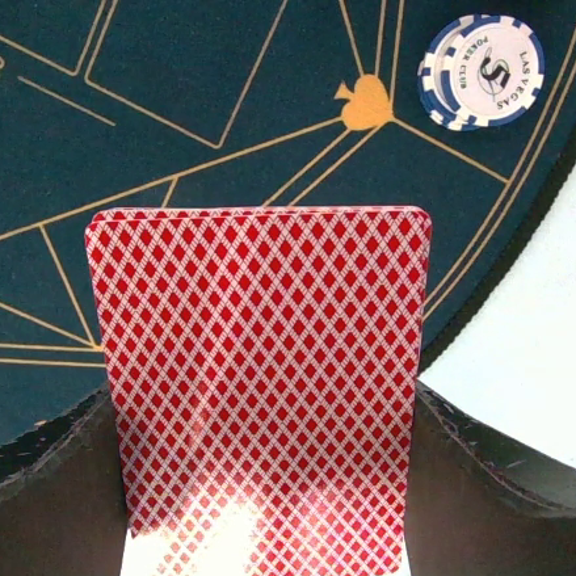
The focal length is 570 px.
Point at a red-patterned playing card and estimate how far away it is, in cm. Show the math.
Position in the image: (260, 301)
Edges: (114, 400), (412, 396)
Span in the image = √((412 - 114)² + (400 - 396)²) = 298 px
Real span ≈ 6.1 cm
Distance = focal length × real span / span in the image = 570 × 6.1 / 298 = 11.7 cm
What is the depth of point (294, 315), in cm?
10.8
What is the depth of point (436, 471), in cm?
10.2
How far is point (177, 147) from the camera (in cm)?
23.3
